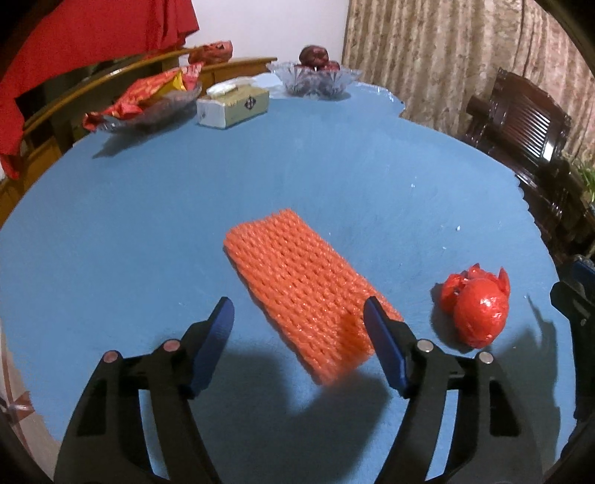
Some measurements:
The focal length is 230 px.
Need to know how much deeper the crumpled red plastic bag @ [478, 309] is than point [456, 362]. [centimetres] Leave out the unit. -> 4.6
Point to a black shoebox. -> Not visible.
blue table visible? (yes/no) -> Yes.
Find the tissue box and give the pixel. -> [232, 106]
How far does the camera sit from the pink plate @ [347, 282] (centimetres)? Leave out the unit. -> No pink plate in this image.
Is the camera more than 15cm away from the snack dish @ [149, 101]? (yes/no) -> Yes.
